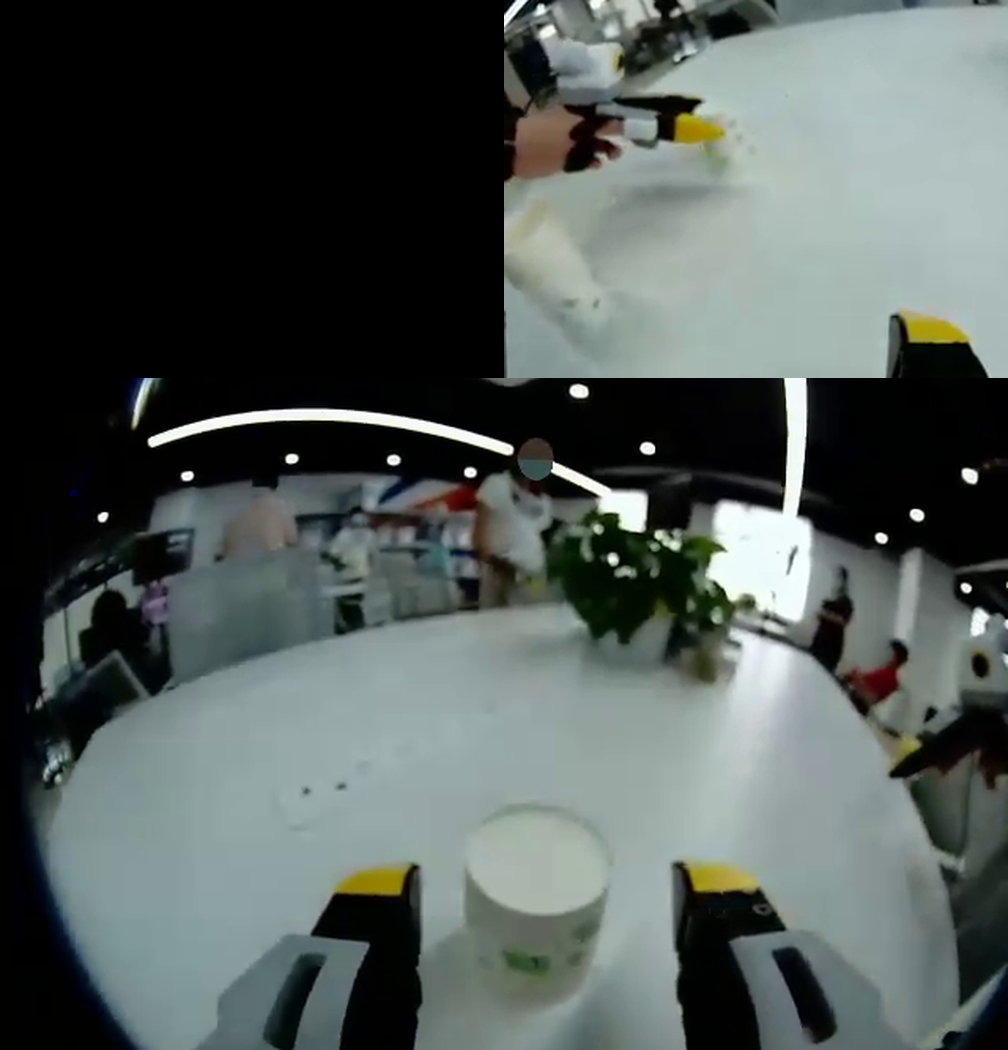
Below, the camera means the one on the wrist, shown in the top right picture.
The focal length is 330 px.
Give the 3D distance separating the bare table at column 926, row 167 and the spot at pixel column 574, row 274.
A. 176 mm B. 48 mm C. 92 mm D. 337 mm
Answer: D. 337 mm
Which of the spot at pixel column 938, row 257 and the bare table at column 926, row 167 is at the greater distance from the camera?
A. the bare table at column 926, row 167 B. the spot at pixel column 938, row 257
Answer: A. the bare table at column 926, row 167
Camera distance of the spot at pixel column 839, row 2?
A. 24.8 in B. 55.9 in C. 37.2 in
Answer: C. 37.2 in
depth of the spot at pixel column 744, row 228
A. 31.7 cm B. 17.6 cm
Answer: A. 31.7 cm
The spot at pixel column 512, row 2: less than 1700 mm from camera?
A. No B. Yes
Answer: A. No
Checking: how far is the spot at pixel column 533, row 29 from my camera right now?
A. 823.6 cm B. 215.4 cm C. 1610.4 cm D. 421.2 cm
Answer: D. 421.2 cm
